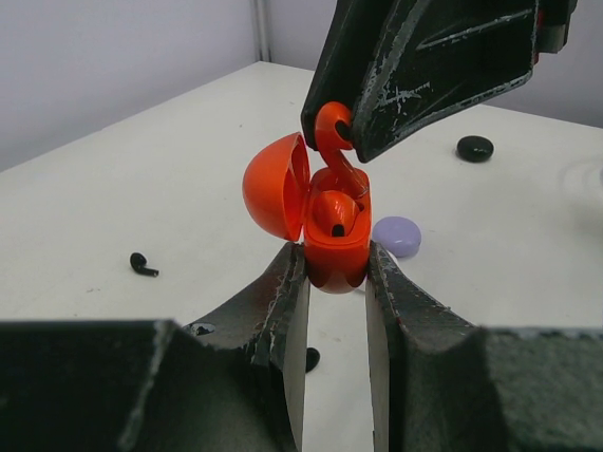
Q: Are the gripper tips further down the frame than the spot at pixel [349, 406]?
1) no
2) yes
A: 1
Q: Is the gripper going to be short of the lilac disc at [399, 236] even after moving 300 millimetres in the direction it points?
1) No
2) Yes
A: 1
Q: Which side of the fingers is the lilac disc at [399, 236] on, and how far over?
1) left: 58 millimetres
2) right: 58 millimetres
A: 2
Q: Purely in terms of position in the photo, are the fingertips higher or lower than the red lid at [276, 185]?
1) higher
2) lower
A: 2
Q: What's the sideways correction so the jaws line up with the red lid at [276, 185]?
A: left: 18 millimetres
